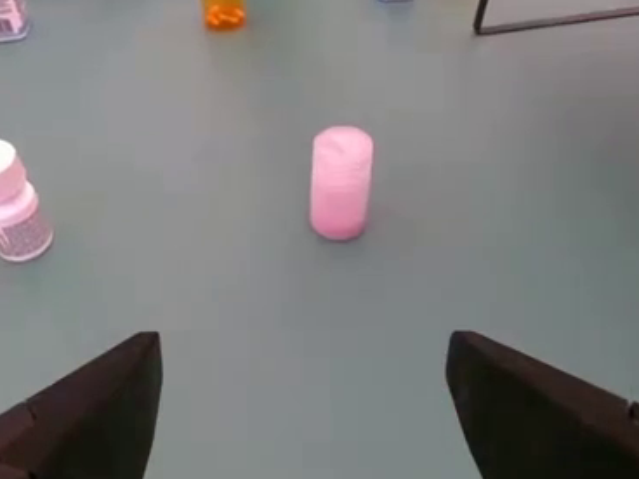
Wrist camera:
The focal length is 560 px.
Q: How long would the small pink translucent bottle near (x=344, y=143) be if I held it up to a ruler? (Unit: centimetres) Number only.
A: 6.6
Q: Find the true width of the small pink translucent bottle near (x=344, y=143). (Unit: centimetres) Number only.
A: 3.2
